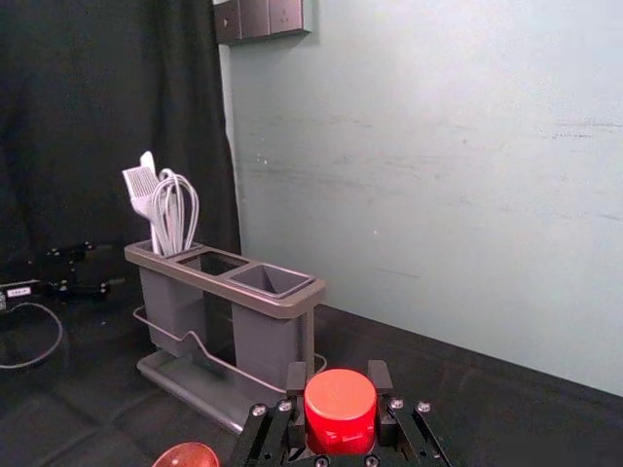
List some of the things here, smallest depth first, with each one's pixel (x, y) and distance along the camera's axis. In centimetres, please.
- gray utensil holder: [265, 345]; 32.7 cm
- white whisk: [167, 197]; 40.6 cm
- gray utensil holder: [177, 307]; 40.9 cm
- black curtain: [87, 88]; 82.7 cm

